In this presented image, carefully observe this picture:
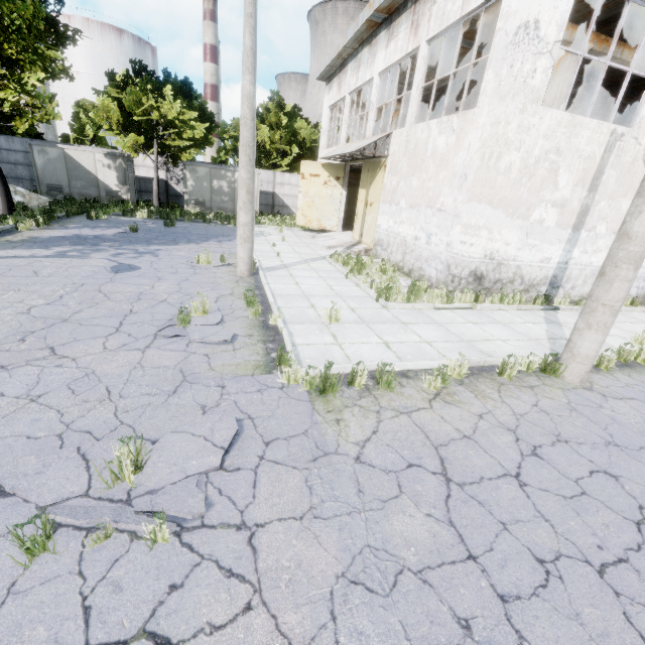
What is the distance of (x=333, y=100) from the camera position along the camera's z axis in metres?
21.2

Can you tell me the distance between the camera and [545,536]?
3.03m

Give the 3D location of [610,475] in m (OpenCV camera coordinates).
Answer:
(3.45, 1.83, 3.87)

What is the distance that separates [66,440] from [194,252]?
9.92 metres

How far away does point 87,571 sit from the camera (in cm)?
235

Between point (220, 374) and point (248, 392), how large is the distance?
643 mm

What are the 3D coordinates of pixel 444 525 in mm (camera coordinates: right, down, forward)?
(1145, 1899, 3016)

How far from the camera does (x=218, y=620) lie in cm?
218

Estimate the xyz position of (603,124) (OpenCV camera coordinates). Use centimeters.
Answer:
(787, -556, 905)

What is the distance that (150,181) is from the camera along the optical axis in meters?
26.0

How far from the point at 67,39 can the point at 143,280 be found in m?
13.0

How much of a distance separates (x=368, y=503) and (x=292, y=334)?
3860 mm

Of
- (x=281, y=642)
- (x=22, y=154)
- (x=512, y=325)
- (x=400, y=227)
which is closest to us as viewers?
(x=281, y=642)

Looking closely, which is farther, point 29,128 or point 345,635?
point 29,128

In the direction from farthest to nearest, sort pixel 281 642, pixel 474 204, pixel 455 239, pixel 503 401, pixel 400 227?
pixel 400 227
pixel 455 239
pixel 474 204
pixel 503 401
pixel 281 642

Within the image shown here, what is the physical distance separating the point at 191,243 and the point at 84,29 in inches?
4252

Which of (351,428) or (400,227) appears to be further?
(400,227)

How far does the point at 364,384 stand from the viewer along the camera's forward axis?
510 cm

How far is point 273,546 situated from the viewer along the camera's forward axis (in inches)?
105

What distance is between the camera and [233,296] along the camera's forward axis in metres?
8.17

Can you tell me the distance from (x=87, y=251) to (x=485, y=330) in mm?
12349

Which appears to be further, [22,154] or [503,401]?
[22,154]

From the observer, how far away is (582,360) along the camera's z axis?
5.74m
